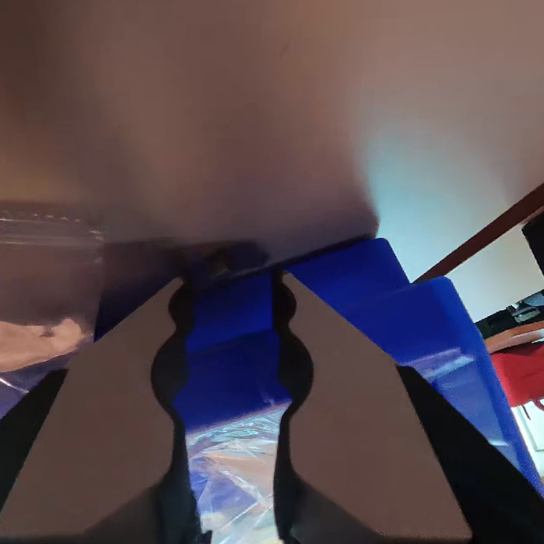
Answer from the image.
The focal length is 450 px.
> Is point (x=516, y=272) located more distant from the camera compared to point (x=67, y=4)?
Yes.
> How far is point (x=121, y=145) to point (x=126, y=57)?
approx 0.020 metres
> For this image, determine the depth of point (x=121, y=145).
Looks like 0.089 metres.
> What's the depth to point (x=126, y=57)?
Close to 0.073 metres.
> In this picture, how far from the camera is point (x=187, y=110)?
0.087 metres, roughly.
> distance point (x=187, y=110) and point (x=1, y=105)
Roughly 0.032 metres.
